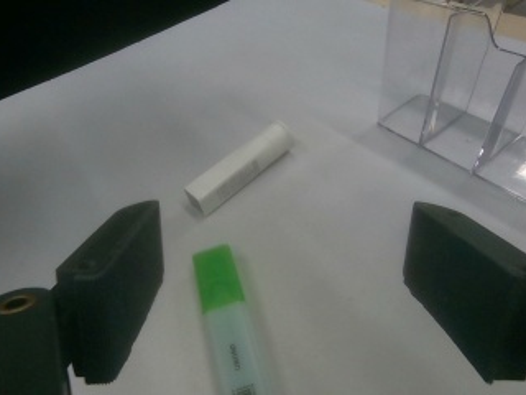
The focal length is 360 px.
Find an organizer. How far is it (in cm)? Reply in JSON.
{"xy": [490, 97], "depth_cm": 20.1}
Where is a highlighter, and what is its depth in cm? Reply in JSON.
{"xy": [240, 369], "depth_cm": 16.7}
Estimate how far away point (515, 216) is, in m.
0.22
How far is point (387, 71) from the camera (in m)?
0.25
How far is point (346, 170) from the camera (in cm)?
26.3
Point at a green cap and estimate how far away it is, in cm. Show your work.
Position in the image: (221, 292)
Edge pixels: (198, 283), (236, 272)
Size in pixels = sqrt((236 - 198)^2 + (283 - 272)^2) = 40 px
True size ≈ 2.2 cm
Distance from the camera = focal length * true size / size in pixels = 360 * 2.2 / 40 = 19.8 cm
